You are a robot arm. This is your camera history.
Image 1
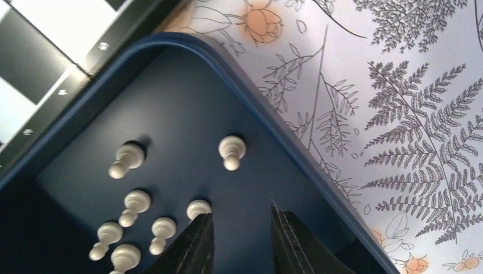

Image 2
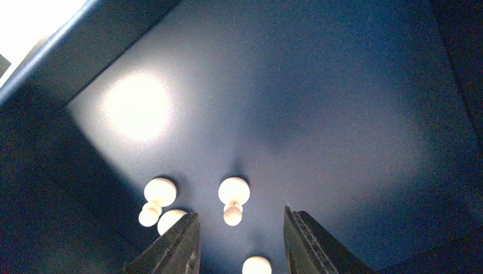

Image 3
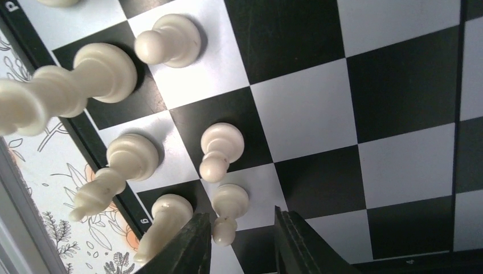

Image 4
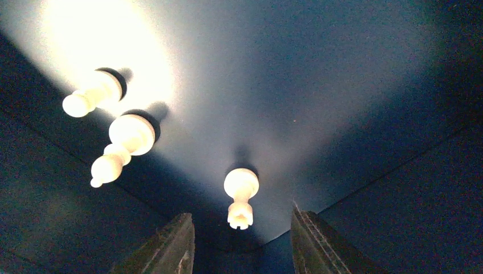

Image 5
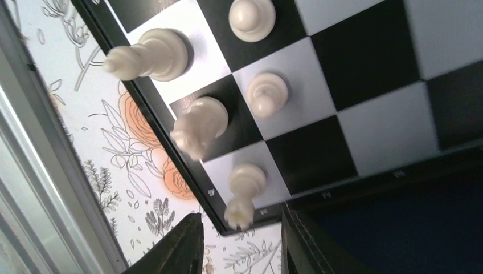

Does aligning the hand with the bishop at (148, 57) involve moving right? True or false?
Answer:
false
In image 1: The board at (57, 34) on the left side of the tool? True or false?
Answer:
true
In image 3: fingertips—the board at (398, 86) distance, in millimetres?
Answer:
73 mm away.
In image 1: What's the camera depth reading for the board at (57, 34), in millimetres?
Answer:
111 mm from the camera.
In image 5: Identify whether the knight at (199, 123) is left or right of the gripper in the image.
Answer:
Left.
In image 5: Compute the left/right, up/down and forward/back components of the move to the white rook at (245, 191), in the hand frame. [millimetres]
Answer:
That's 1 mm to the left, 4 mm up and 17 mm forward.
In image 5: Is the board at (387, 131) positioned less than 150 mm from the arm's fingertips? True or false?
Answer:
true
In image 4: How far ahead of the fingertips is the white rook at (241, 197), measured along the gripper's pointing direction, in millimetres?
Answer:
It's 21 mm.
